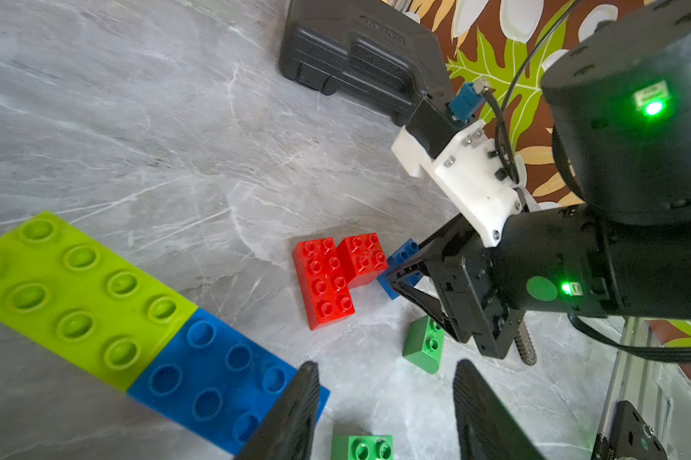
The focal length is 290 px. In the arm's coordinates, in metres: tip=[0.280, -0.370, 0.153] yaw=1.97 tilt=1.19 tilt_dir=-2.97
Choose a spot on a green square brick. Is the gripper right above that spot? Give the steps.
Green square brick: at (361, 453)
Where the gripper would land: (282, 418)
Gap right in the image ≈ 0.045 m
Gap up in the image ≈ -0.017 m
Image right, in the arm's axes = (cos(yaw), sin(yaw)) = (cos(1.97), sin(1.97)) = (-0.389, 0.921)
Image up, in the arm's axes = (-sin(yaw), cos(yaw)) = (-0.921, -0.389)
Move = gap right · image right + gap up · image up = 0.045 · (-0.389, 0.921) + (-0.017) · (-0.921, -0.389) = (-0.002, 0.048) m
New position = tip + move = (0.280, -0.370) + (-0.002, 0.048) = (0.278, -0.322) m
Length of the move = √((-0.002)² + 0.048²) = 0.048 m
Lined up (within 0.02 m)? 0.048 ≥ 0.02, so no
